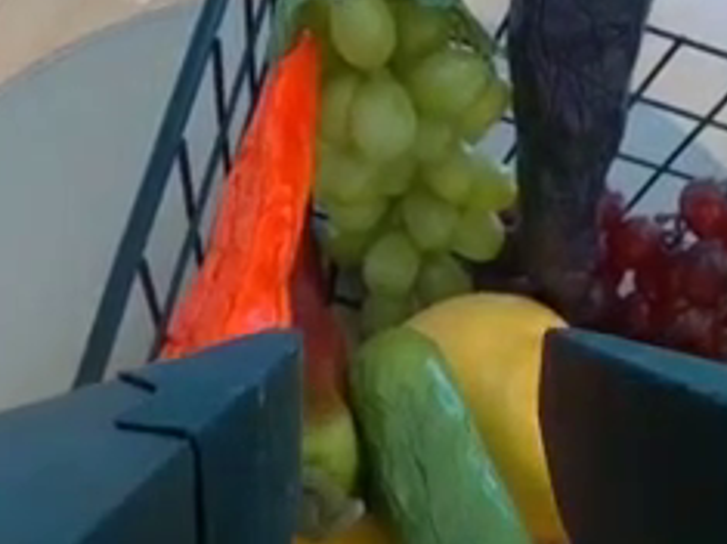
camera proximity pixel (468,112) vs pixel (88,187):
pixel (468,112)
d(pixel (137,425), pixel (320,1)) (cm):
22
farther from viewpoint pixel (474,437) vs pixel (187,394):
pixel (474,437)
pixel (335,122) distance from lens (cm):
28
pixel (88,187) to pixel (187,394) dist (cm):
28
